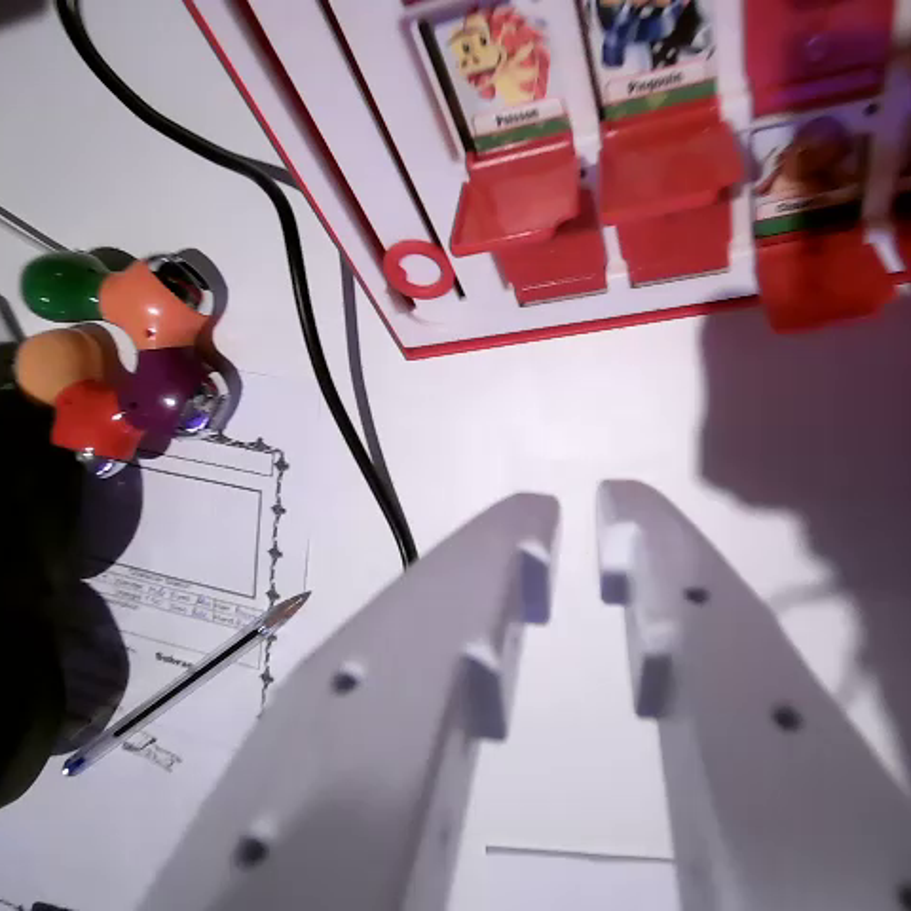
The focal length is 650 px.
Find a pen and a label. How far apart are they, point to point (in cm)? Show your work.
Pen: at (160, 703), depth ≈ 25.7 cm
Label: at (648, 46), depth ≈ 13.2 cm
Gap across the image ≈ 24.7 cm
Depth gap = 25.7 - 13.2 = 12.5 cm
Straight-line distance = √(gap across the image² + depth gap²) = √(24.7² + 12.5²) = 27.7 cm
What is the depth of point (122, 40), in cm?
22.4
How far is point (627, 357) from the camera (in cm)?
19.5
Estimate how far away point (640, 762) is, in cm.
21.2
